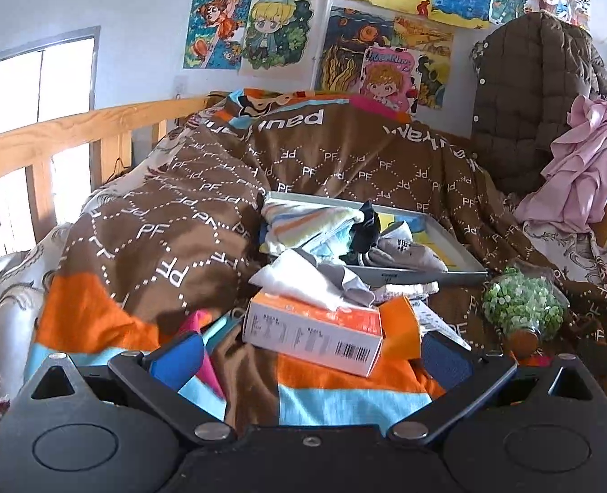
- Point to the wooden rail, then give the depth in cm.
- (61, 131), 39.6 centimetres
